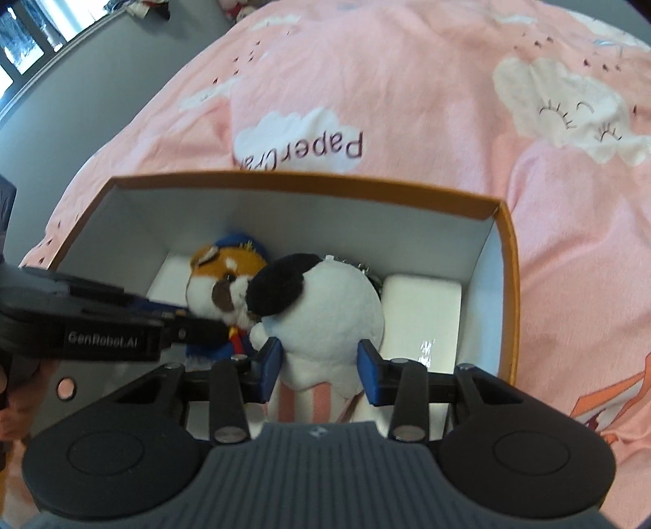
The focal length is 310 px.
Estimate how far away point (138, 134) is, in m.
0.466
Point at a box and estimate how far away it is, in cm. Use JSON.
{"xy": [136, 237], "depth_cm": 25.6}
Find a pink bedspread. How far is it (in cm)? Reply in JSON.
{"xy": [523, 101], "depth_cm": 23.2}
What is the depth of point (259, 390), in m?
0.092
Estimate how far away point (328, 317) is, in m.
0.137
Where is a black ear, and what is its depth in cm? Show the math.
Pixel: (276, 285)
Edge pixels: (251, 312), (309, 254)
Apparent size = √((309 − 251)² + (312 − 254)²) = 82 px
True size ≈ 4.0 cm
Distance = focal length × true size / apparent size = 310 × 4.0 / 82 = 15.1 cm
